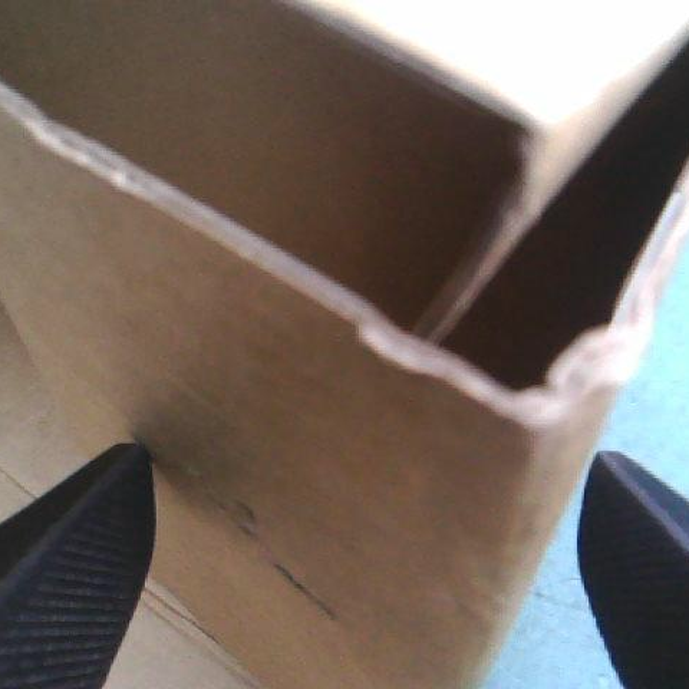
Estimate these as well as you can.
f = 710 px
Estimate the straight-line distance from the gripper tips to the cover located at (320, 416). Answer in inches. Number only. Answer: 1.9
